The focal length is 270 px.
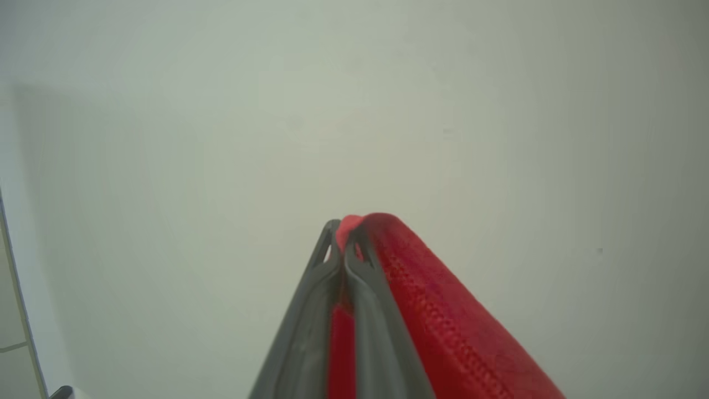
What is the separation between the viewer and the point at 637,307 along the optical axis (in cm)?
41.5

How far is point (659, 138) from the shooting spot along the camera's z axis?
0.369 metres

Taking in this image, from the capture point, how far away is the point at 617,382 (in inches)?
16.88

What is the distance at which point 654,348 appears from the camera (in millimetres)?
415

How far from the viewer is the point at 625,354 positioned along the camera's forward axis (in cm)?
42.4

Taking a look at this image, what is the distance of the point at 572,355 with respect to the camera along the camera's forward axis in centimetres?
43.7
